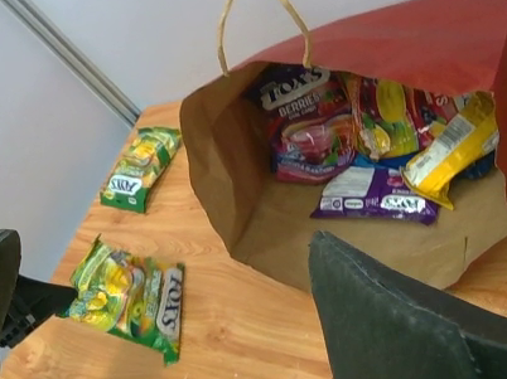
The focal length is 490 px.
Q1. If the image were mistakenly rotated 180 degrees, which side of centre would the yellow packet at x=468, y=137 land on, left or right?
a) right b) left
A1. b

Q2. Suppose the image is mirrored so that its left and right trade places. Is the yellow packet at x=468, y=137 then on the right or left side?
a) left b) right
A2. a

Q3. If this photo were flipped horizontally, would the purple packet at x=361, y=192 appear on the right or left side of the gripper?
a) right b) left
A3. b

